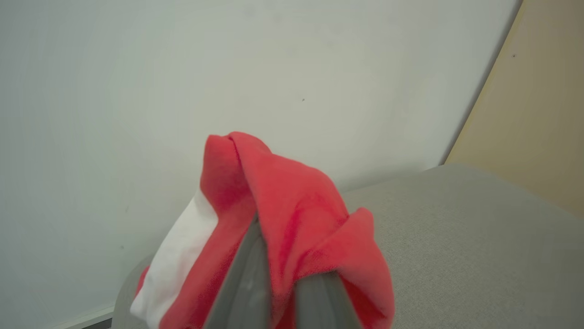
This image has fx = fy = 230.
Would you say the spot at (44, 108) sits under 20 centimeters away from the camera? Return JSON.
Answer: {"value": false}
